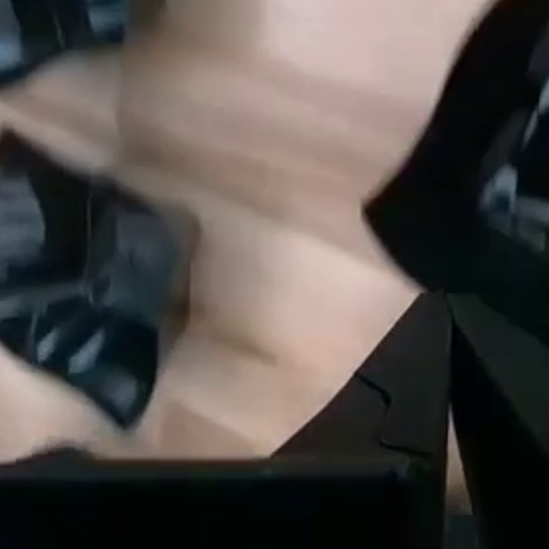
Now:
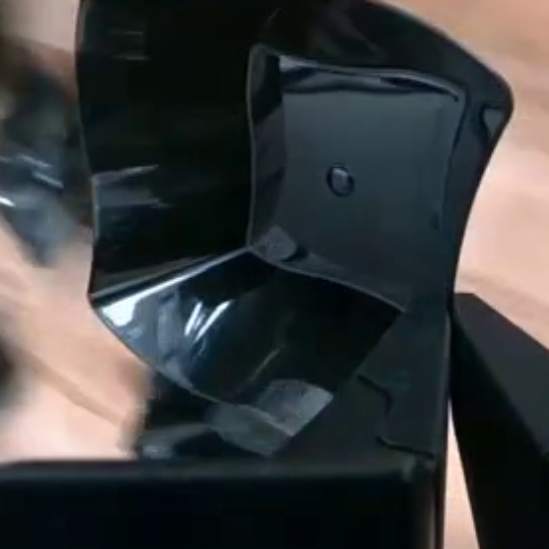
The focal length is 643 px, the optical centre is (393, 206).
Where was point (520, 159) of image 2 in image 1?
out of view
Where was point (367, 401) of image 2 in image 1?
on the gripper
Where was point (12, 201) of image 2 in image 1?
out of view
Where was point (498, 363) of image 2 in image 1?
on the gripper
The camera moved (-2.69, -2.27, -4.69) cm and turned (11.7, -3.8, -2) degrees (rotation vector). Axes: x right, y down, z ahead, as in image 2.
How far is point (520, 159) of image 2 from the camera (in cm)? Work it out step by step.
Match in image 1: out of view, so can't triangulate
Estimated depth ≈ 23.7 cm
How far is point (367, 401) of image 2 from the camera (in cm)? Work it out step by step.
Match in image 1: it moves with the camera, so can't triangulate
Estimated depth ≈ 6.8 cm
